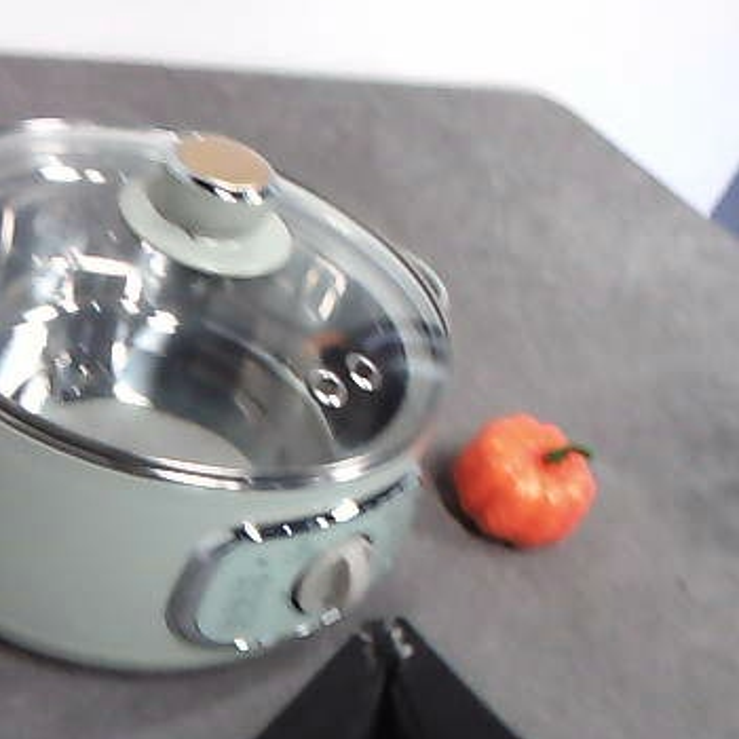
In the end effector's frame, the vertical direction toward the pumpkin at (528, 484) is down.
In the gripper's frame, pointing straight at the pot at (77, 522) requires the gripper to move down.
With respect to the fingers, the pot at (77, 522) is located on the left.
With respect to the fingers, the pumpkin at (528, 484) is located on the right.
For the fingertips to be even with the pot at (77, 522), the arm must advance 193 mm.
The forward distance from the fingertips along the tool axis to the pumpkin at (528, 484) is 389 mm.
